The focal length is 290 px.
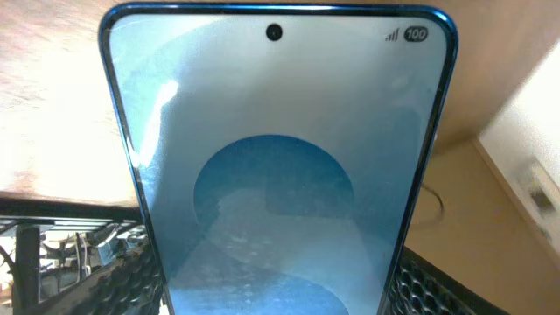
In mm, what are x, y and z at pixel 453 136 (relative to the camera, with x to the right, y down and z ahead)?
(462, -59, 752)

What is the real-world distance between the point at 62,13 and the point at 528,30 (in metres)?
0.514

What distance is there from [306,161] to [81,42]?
8.08 inches

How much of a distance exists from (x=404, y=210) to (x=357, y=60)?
0.043m

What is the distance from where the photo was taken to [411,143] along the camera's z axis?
2.73 inches

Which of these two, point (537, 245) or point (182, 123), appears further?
point (537, 245)

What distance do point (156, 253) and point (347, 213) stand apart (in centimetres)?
6.0

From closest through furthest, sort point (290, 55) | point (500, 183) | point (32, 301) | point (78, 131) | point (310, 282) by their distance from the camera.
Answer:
point (290, 55), point (310, 282), point (78, 131), point (32, 301), point (500, 183)

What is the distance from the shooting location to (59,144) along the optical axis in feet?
0.932

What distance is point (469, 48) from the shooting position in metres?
0.369

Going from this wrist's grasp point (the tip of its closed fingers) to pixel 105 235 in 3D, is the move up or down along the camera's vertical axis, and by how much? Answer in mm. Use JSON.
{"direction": "down", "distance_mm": 102}

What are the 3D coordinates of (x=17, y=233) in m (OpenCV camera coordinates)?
(-0.350, 0.100, 0.374)

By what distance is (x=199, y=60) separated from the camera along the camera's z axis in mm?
63

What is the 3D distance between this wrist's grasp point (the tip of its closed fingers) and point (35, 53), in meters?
0.219

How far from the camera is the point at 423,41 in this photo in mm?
59

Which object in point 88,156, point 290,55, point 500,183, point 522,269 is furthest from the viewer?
point 500,183

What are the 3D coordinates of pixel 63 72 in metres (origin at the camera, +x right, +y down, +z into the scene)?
(-0.163, -0.065, 0.211)

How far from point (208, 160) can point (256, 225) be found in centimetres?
2.4

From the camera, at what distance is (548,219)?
69.9 centimetres

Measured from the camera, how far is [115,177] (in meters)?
0.380

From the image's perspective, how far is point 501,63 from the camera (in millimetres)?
440

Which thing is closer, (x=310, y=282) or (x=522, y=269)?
(x=310, y=282)

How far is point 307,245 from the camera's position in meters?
0.085

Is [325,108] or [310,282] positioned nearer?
[325,108]

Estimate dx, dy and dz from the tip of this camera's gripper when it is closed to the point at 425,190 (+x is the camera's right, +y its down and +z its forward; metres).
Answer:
(0.467, 0.070, 0.814)

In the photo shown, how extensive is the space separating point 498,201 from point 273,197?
99.5cm

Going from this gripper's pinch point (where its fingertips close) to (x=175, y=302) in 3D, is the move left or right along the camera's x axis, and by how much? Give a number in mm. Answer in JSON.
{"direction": "left", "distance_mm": 36}
